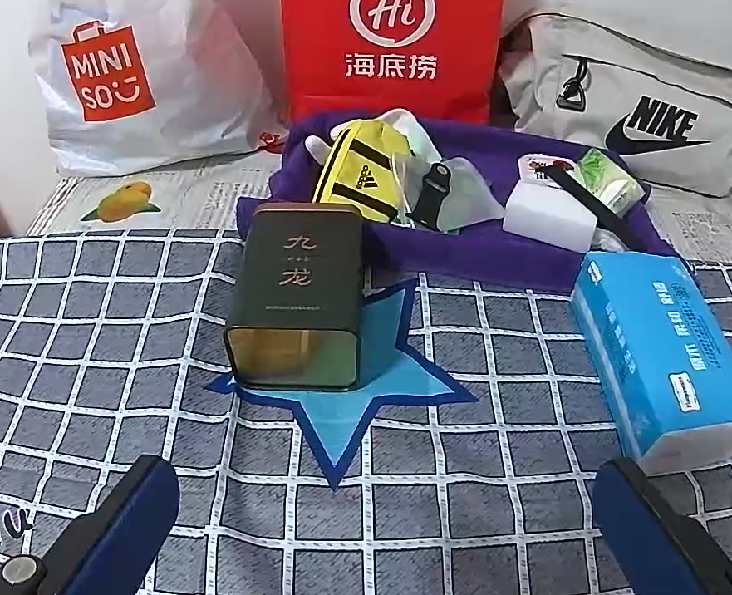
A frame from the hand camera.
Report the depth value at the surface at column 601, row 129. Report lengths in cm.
about 50.1 centimeters
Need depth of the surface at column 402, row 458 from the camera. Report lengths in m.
about 0.288 meters
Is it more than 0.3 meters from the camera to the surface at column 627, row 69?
yes
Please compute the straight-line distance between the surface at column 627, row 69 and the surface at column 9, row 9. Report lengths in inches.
about 31.0 inches
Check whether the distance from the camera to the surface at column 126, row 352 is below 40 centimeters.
yes
